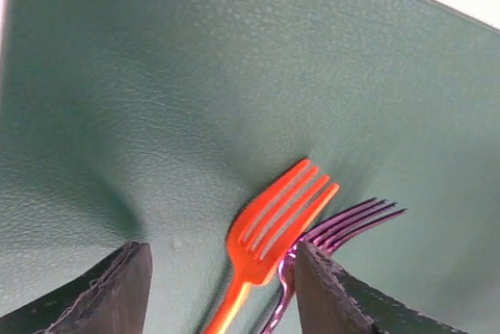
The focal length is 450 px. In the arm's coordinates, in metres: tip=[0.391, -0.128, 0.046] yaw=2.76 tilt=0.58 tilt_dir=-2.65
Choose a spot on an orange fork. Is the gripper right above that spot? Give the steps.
Orange fork: at (285, 201)
Where the gripper would land: (199, 222)
Gap right in the image ≈ 0.032 m
Gap up in the image ≈ 0.005 m
Image right, in the arm's axes = (cos(yaw), sin(yaw)) = (cos(2.76), sin(2.76)) = (-0.928, 0.372)
Image up, in the arm's axes = (-sin(yaw), cos(yaw)) = (-0.372, -0.928)
Move = gap right * image right + gap up * image up = 0.032 * (-0.928, 0.372) + 0.005 * (-0.372, -0.928) = (-0.032, 0.007) m
Goal = tip + move = (0.391, -0.128) + (-0.032, 0.007) = (0.359, -0.121) m
Distance to move = sqrt((-0.032)^2 + 0.007^2) = 0.033 m
Lined up (within 0.02 m)? 0.033 >= 0.02, so no
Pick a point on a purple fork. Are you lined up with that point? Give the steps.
Purple fork: at (373, 211)
Where the gripper would land: (199, 222)
Gap right in the image ≈ 0.081 m
Gap up in the image ≈ -0.011 m, ignoring height (the point only appears above the landing spot because of the viewpoint)
Image right, in the arm's axes = (cos(yaw), sin(yaw)) = (cos(2.76), sin(2.76)) = (-0.928, 0.372)
Image up, in the arm's axes = (-sin(yaw), cos(yaw)) = (-0.372, -0.928)
Move = gap right * image right + gap up * image up = 0.081 * (-0.928, 0.372) + (-0.011) * (-0.372, -0.928) = (-0.071, 0.040) m
Goal = tip + move = (0.391, -0.128) + (-0.071, 0.040) = (0.320, -0.088) m
Distance to move = sqrt((-0.071)^2 + 0.040^2) = 0.081 m
Lined up (within 0.02 m)? 0.081 >= 0.02, so no
